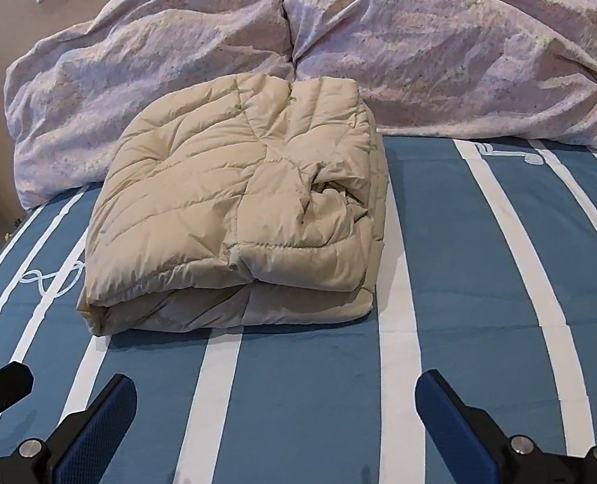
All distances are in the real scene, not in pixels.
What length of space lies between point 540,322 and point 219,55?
0.464m

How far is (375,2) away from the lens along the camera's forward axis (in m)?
0.331

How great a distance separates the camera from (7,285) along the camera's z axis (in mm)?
306

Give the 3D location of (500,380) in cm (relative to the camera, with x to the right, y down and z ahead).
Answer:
(12.2, 7.8, 16.2)

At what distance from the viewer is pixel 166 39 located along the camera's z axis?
0.401 meters

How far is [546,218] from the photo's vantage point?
10.58 inches

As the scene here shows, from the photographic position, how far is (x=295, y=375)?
0.610 ft

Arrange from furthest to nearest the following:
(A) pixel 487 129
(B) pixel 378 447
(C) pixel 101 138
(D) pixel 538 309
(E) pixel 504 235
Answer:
1. (C) pixel 101 138
2. (A) pixel 487 129
3. (E) pixel 504 235
4. (D) pixel 538 309
5. (B) pixel 378 447

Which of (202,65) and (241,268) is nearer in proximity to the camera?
(241,268)

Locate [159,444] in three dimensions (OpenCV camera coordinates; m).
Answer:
(-0.077, 0.112, 0.153)

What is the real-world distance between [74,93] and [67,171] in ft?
0.470

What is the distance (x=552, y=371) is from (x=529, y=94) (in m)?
0.346

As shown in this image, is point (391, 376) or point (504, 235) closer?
point (391, 376)

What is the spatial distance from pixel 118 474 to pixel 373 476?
0.458 feet

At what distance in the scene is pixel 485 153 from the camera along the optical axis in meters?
0.361

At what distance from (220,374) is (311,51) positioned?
41.2cm

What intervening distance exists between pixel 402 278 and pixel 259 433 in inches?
5.88

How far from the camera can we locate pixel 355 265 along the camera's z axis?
8.34 inches

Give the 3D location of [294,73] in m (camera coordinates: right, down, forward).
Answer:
(-0.002, -0.245, 0.445)

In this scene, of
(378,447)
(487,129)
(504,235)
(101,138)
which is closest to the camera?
(378,447)

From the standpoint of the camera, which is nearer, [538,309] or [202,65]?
[538,309]

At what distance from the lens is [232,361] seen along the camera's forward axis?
19.8 centimetres

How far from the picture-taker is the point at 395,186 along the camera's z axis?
34.0 cm
